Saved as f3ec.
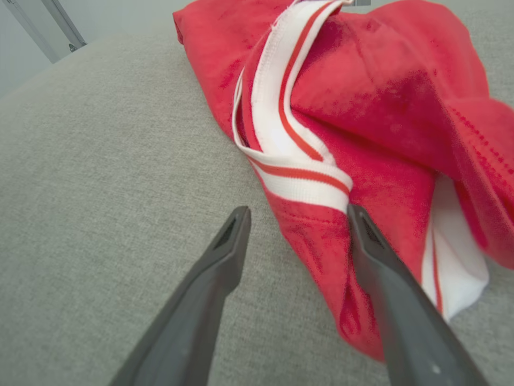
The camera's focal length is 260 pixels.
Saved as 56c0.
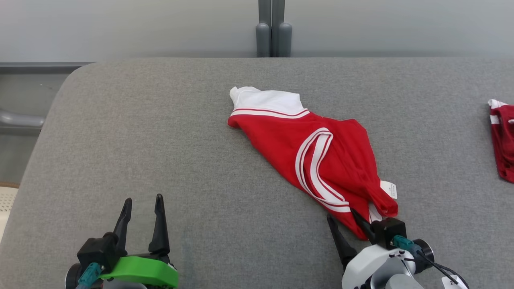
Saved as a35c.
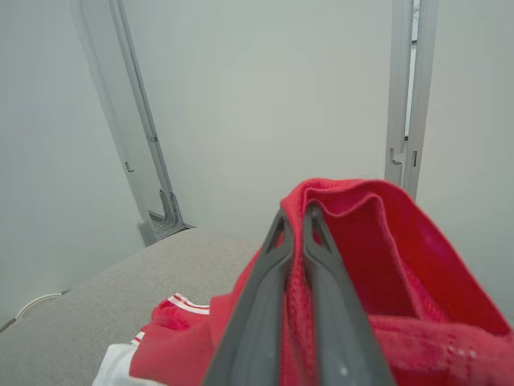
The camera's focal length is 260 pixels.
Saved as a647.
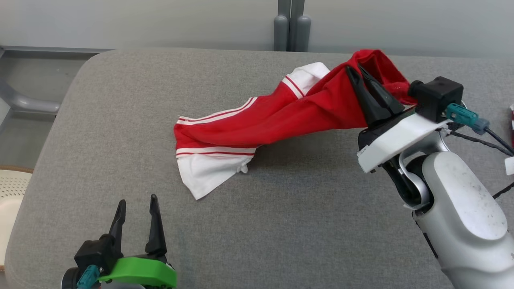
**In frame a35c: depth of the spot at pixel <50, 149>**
77.7 cm

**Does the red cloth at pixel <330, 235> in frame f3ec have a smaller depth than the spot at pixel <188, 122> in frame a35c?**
yes

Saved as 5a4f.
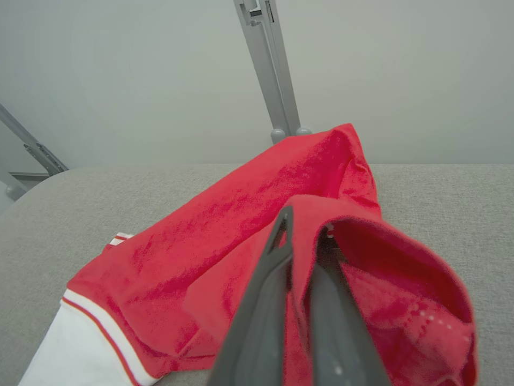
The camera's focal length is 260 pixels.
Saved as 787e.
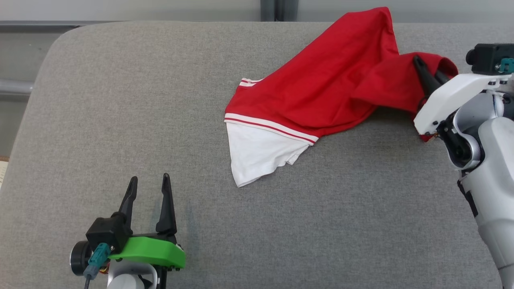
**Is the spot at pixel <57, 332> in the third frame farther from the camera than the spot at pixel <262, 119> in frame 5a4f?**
no

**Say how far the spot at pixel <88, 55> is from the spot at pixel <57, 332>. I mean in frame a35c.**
77.4 cm

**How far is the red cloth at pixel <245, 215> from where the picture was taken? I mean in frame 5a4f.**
25.7 cm

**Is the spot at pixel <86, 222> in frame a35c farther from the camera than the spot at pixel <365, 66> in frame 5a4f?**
yes

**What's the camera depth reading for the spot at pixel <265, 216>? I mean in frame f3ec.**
13.2 cm

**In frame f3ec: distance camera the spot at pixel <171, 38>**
34.3 cm

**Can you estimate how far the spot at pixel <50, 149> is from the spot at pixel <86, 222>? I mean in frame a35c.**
23.8 cm

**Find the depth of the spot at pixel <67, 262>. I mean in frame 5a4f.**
33.6 cm

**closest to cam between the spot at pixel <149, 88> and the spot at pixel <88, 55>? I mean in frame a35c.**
the spot at pixel <88, 55>

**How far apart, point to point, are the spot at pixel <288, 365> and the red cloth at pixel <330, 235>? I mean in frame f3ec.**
4.9 cm

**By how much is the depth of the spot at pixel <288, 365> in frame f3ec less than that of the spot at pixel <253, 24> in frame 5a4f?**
39.7 cm

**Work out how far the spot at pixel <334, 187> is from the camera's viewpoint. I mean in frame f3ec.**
10.2 cm

